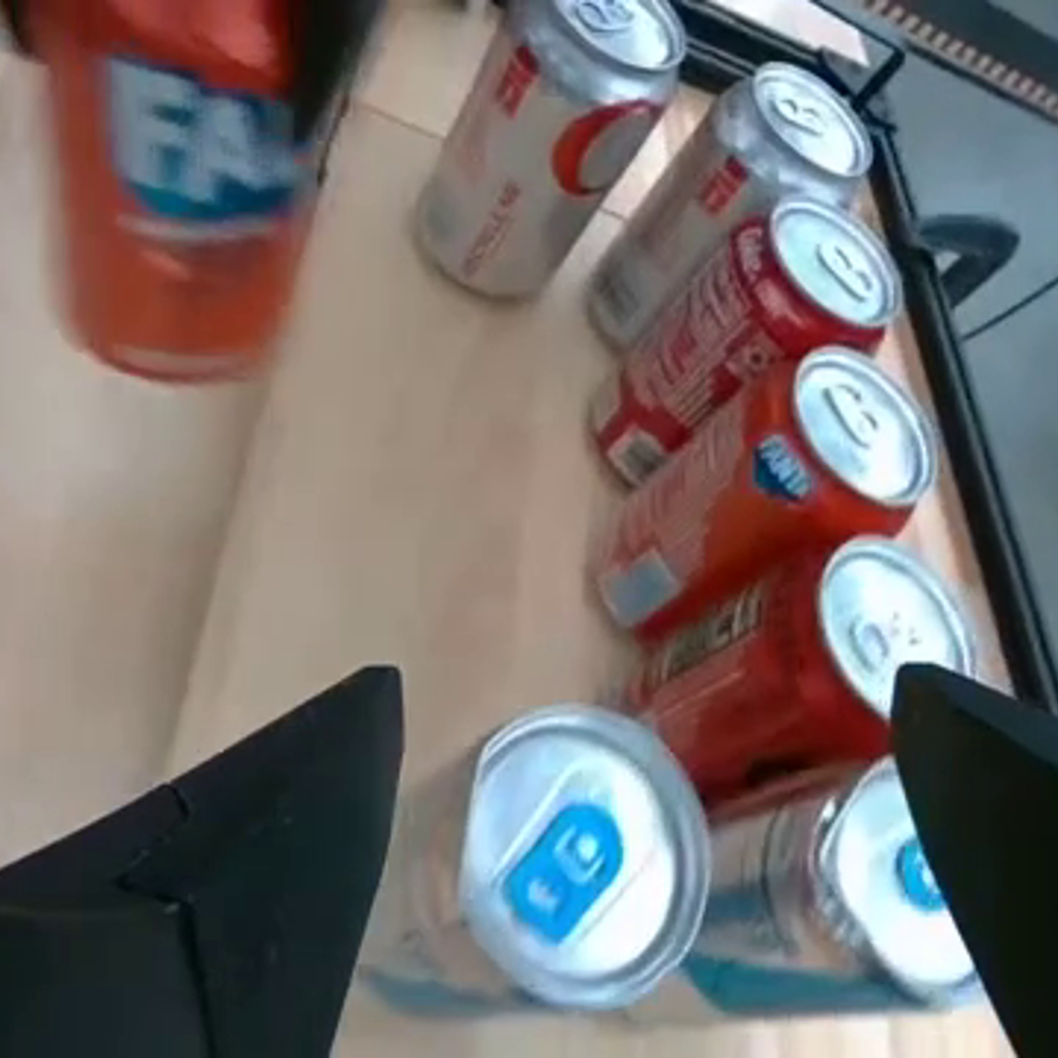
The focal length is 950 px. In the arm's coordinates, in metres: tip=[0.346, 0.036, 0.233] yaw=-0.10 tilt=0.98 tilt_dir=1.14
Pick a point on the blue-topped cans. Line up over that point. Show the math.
Blue-topped cans: pixel (571, 859)
Where the gripper would land: (456, 832)
Gap right in the image ≈ 0.021 m
Gap up in the image ≈ -0.003 m
Image right, in the arm's axes = (cos(yaw), sin(yaw)) = (cos(-0.10), sin(-0.10)) = (0.995, -0.100)
Image up, in the arm's axes = (-sin(yaw), cos(yaw)) = (0.100, 0.995)
Move = gap right * image right + gap up * image up = 0.021 * (0.995, -0.100) + (-0.003) * (0.100, 0.995) = (0.021, -0.005) m
Target = tip + move = (0.346, 0.036) + (0.021, -0.005) = (0.367, 0.031) m
Length of the move = sqrt(0.021^2 + (-0.005)^2) = 0.022 m
Lined up already (within 0.02 m)? 0.022 >= 0.02, so no
